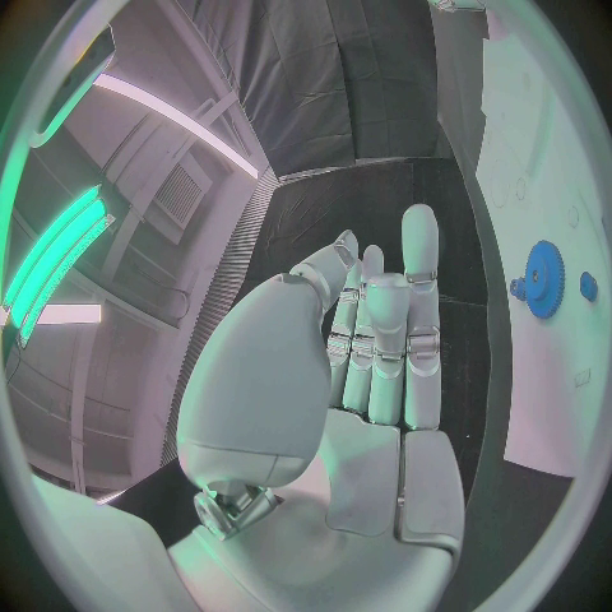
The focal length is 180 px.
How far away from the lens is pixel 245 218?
1.300m

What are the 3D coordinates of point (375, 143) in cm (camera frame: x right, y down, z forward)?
(43.9, -87.1, 89.9)

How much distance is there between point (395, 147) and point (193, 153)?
6.075 feet

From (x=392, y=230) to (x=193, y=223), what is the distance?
69.36 inches

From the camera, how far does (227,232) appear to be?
1.335 meters

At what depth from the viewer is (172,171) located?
1.107m

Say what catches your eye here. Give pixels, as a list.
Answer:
- gear [545,269]

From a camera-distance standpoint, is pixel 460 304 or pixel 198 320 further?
pixel 198 320

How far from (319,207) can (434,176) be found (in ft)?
2.412

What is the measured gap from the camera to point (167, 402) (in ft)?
3.298

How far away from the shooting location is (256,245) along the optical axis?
1.104 meters

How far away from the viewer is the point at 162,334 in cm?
114.9

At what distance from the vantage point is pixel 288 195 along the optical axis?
1166mm

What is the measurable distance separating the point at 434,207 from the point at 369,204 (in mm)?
358

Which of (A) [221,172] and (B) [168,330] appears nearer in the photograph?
(B) [168,330]

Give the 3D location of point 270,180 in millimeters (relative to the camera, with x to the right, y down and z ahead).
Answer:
(-344, -922, 1383)

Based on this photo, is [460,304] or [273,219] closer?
[460,304]

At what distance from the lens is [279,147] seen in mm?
1051
